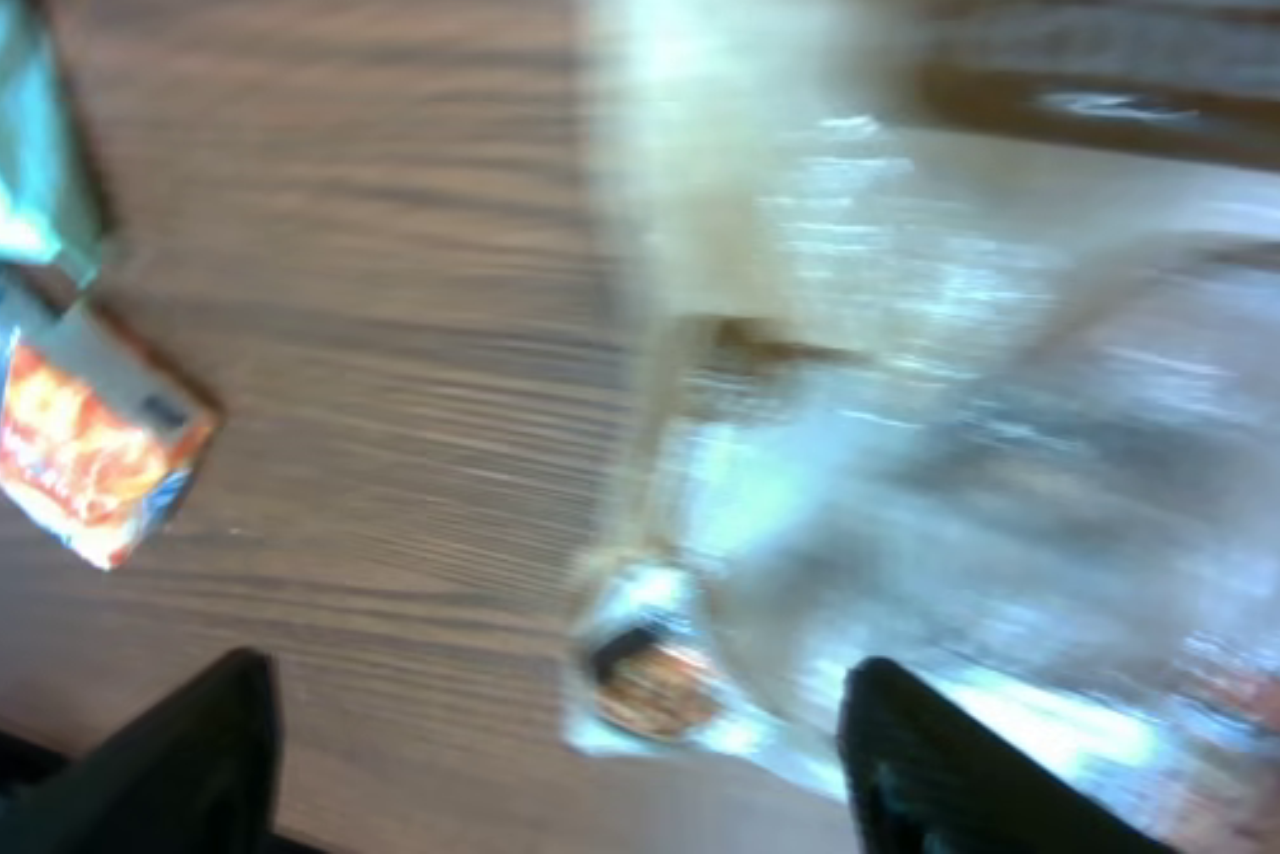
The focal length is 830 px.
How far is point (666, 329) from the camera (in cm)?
18.1
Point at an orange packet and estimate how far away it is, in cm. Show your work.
Pixel: (107, 430)
Endpoints: (8, 372), (172, 505)
Apparent size = √((172 − 8)² + (505 − 372)²) = 211 px
Physical size ≈ 6.0 cm
Depth = focal length × physical size ÷ apparent size = 830 × 6.0 ÷ 211 = 23.6 cm
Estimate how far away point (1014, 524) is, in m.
0.175
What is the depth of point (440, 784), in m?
0.327
